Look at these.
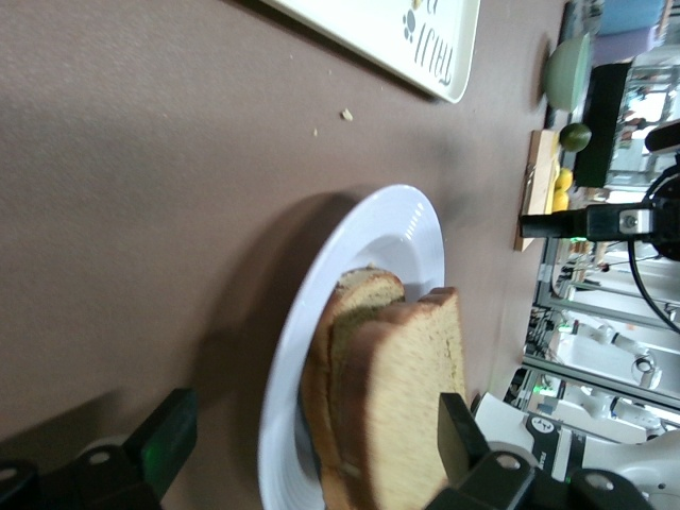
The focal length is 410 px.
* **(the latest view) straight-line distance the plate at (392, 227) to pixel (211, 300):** 11.7 centimetres.
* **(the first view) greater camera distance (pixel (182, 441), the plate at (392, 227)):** The plate at (392, 227).
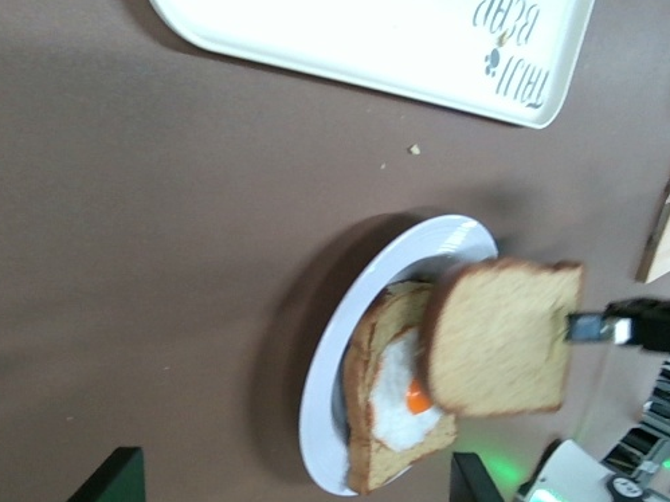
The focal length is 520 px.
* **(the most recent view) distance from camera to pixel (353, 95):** 30.3 centimetres.
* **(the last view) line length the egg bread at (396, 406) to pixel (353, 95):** 20.5 centimetres.
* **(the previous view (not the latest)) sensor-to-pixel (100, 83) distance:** 12.3 centimetres.
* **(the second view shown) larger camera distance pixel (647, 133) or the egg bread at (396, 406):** Pixel (647, 133).
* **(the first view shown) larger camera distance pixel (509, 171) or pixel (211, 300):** Pixel (509, 171).
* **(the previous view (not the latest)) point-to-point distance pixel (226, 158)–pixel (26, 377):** 10.2 centimetres.
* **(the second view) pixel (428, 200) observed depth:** 38.6 centimetres.
